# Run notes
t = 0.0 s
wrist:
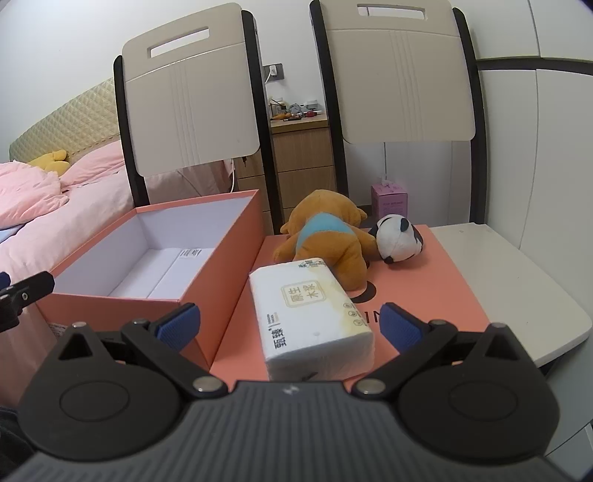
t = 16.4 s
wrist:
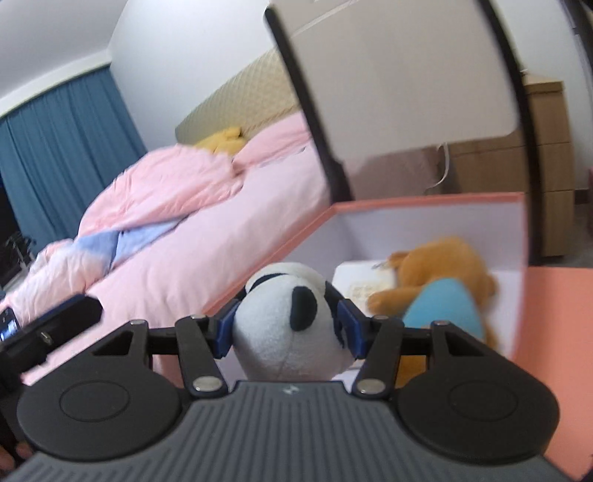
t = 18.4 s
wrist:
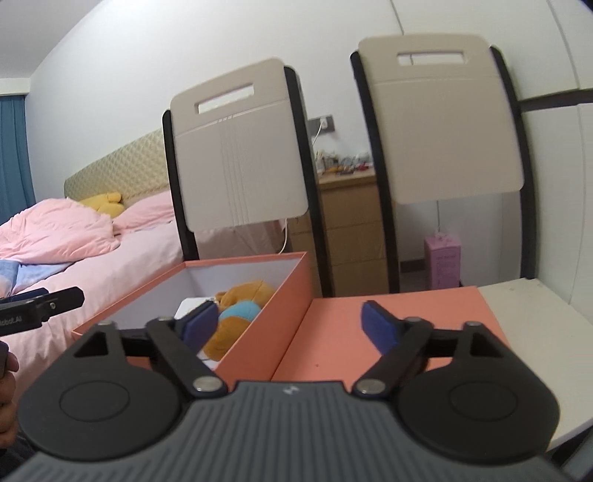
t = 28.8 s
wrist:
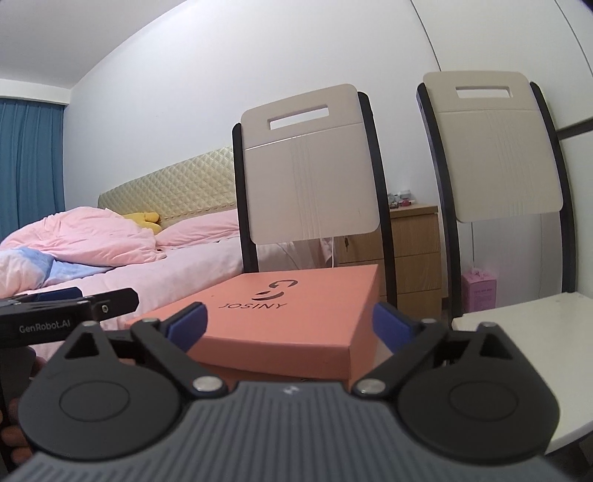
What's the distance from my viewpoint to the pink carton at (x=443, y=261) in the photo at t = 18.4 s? 102.0 cm
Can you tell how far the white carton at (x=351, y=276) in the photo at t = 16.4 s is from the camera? 34.0 cm
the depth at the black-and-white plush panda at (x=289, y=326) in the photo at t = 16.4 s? 10.9 cm
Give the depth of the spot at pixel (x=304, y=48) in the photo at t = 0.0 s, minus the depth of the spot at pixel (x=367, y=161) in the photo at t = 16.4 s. 58.2 cm
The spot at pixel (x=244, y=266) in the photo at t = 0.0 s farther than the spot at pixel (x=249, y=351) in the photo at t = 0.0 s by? 12.2 cm
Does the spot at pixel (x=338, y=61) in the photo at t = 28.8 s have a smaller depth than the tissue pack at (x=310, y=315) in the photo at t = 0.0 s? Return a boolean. False
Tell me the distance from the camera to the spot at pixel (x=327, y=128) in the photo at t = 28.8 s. 56.1 cm
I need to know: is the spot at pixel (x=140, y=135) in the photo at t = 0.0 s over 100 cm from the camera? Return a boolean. False
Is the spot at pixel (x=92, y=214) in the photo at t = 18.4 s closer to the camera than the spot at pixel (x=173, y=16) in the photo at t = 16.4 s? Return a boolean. True
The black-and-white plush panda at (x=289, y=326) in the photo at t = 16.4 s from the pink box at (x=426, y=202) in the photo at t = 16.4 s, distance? 30.1 cm
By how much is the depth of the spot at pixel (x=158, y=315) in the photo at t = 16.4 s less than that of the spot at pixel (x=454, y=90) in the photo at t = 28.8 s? 15.5 cm
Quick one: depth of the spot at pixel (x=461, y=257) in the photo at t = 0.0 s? 41.0 cm
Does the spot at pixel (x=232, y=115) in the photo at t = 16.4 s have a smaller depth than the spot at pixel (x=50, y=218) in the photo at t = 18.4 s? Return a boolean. False
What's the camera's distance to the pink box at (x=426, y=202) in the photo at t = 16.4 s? 33.3 cm
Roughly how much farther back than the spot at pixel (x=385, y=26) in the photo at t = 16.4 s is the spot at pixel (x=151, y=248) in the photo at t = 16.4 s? 31.7 cm
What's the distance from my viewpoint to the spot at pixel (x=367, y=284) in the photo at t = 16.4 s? 31.6 cm
